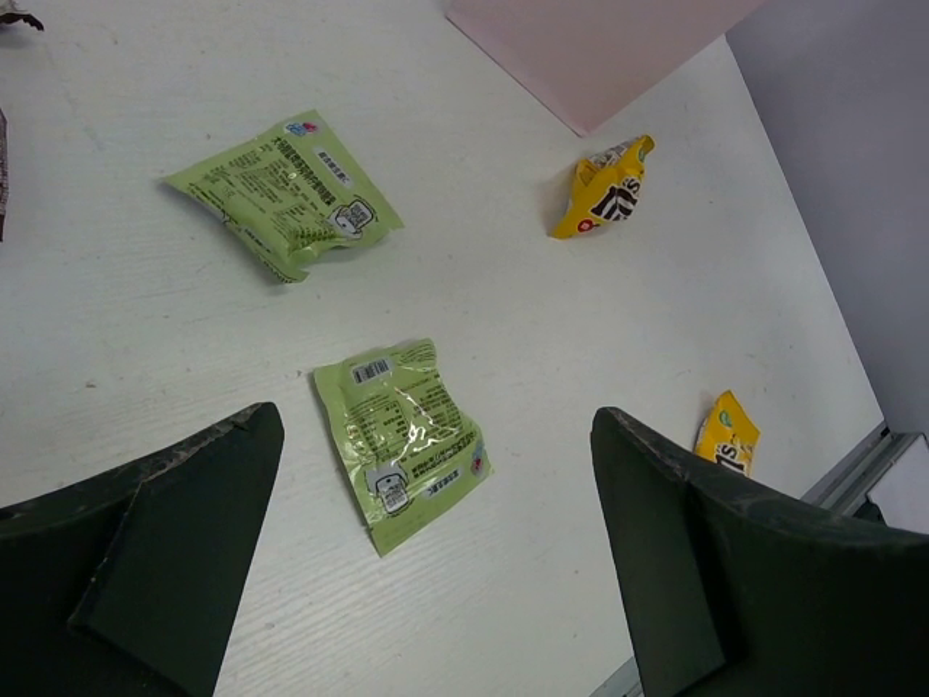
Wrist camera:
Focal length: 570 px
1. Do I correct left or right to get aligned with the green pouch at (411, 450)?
left
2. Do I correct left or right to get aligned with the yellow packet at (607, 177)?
right
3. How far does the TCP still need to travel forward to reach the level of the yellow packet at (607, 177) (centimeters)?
27.6
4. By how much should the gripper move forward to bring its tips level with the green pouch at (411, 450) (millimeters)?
75
